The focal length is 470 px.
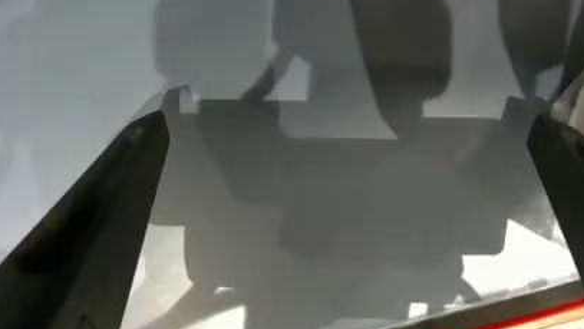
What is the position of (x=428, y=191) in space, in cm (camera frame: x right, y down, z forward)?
(4.4, 0.9, 14.8)

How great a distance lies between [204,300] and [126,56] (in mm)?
81

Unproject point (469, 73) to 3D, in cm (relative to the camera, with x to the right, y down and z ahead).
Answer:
(5.4, -2.7, 14.0)

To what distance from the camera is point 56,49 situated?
14.7 cm

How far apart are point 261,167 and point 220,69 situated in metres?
0.032

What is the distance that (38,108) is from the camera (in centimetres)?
14.9

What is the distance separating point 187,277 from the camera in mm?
157

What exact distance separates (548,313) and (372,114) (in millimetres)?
84

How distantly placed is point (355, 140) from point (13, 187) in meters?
0.107

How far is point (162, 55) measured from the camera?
0.475 ft

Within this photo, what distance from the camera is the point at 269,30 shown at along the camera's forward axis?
142 mm

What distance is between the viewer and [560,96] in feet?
0.452

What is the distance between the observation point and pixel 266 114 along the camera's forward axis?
145mm

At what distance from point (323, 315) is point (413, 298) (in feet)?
0.099

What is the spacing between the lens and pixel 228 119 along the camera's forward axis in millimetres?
146

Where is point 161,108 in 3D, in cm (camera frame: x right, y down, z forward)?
(-3.9, -1.7, 14.6)

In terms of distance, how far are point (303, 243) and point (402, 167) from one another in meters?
0.040

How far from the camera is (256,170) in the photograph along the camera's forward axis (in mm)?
149
